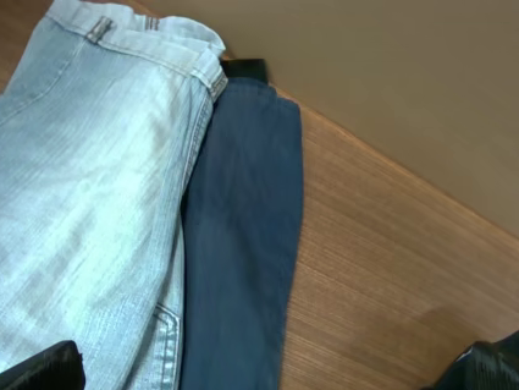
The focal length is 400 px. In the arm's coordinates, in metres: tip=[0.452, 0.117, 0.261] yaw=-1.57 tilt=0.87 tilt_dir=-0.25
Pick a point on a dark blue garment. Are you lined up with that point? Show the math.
Dark blue garment: at (243, 195)
Going straight down, the gripper lands at: (190, 372)
Error right in the image ≈ 0.035 m
Error up in the image ≈ 0.153 m
Image right, in the arm's axes = (cos(yaw), sin(yaw)) = (cos(-1.57), sin(-1.57)) = (0.001, -1.000)
Image up, in the arm's axes = (-sin(yaw), cos(yaw)) = (1.000, 0.001)
Move = error right * image right + error up * image up = 0.035 * (0.001, -1.000) + 0.153 * (1.000, 0.001) = (0.153, -0.035) m
Target = tip + move = (0.452, 0.117) + (0.153, -0.035) = (0.605, 0.082) m
Length of the move = sqrt(0.153^2 + (-0.035)^2) = 0.157 m
Lined up (within 0.02 m)? 0.157 >= 0.02, so no
